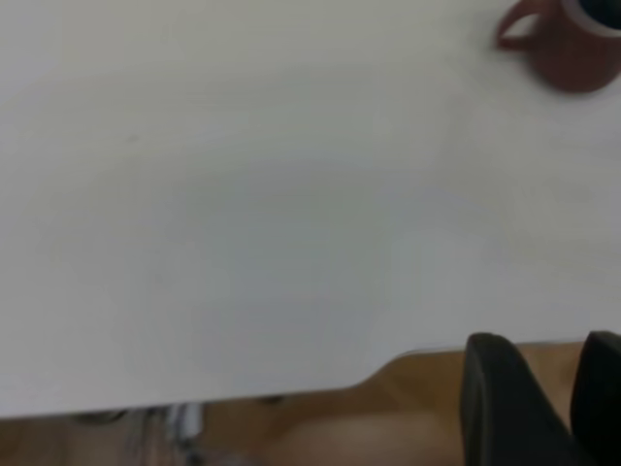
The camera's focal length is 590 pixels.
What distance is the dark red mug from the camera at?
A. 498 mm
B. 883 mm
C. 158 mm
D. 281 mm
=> A
